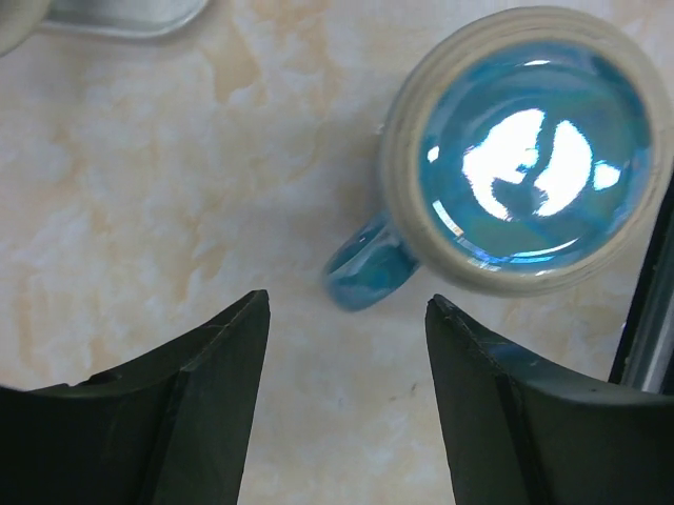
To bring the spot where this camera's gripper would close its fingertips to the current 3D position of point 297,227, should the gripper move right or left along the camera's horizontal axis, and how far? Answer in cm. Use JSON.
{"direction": "left", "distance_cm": 2.7}

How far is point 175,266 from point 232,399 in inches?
6.61

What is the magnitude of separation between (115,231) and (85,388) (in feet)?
0.696

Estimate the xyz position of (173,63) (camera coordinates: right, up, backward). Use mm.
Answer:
(-93, 105, -225)

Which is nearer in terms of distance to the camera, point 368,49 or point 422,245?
point 422,245

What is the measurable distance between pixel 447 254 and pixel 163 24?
19.9 cm

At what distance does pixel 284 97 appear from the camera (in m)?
0.225

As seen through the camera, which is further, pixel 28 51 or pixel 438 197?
pixel 28 51

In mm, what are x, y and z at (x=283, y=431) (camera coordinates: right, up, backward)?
(-39, -120, -274)

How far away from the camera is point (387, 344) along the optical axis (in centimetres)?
25.4

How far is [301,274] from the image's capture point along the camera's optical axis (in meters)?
0.248

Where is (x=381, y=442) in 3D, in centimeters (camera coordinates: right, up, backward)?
(2.6, -12.5, -27.1)

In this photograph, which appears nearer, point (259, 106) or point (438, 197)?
point (438, 197)

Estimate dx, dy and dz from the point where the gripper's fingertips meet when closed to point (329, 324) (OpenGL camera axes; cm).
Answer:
(-0.9, -2.5, -10.5)

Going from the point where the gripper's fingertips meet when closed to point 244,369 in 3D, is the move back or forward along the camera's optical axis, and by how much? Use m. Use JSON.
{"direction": "back", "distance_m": 0.033}

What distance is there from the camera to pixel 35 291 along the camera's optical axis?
26.3 cm

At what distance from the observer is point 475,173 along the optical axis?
0.118m

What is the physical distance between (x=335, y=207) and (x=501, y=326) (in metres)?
0.123

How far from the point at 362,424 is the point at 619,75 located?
23.4 cm

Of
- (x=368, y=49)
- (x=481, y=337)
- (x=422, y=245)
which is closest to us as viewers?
(x=481, y=337)

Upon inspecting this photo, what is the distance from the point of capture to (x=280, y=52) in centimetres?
22.0

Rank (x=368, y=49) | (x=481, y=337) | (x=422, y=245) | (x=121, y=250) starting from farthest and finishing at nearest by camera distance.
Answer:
(x=121, y=250), (x=368, y=49), (x=422, y=245), (x=481, y=337)

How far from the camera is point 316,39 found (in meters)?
0.217

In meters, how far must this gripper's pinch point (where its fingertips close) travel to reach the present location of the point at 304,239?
0.100

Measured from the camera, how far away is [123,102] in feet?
0.759

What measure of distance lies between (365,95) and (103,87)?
0.487 feet

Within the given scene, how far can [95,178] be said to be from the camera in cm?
24.3
